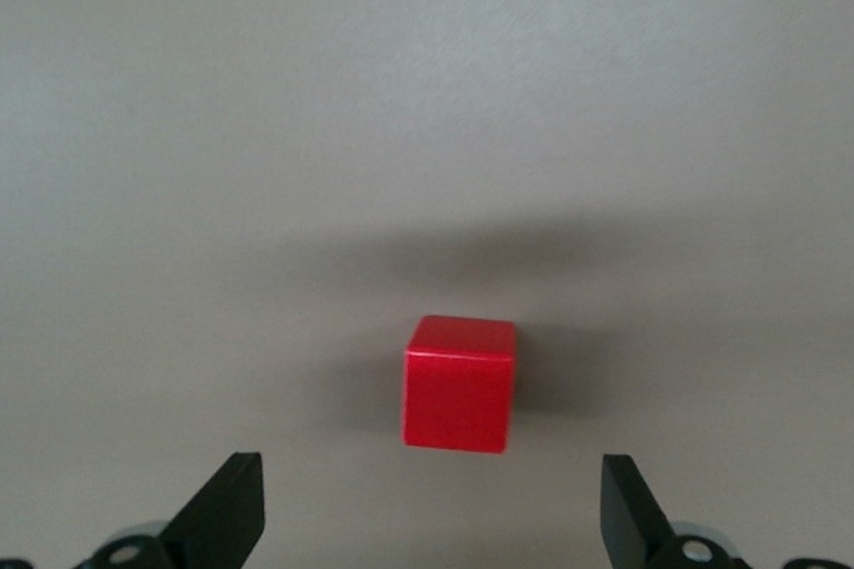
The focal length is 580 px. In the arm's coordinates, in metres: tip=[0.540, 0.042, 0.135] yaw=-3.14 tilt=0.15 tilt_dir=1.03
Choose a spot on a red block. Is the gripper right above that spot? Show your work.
Red block: at (460, 359)
Where the gripper would land: (463, 343)
Gap right in the picture ≈ -0.001 m
Gap up in the picture ≈ -0.004 m
Picture right, in the arm's axes = (cos(yaw), sin(yaw)) = (cos(-3.14), sin(-3.14)) = (-1.000, -0.002)
Picture up, in the arm's axes = (-sin(yaw), cos(yaw)) = (0.002, -1.000)
Move = gap right × picture right + gap up × picture up = -0.001 × (-1.000, -0.002) + (-0.004) × (0.002, -1.000) = (0.001, 0.004) m
Goal = tip + move = (0.540, 0.042) + (0.001, 0.004) = (0.541, 0.046) m
Length of the move = √(0.001² + 0.004²) = 0.004 m
Lined up (within 0.02 m)? 0.004 < 0.02, so yes
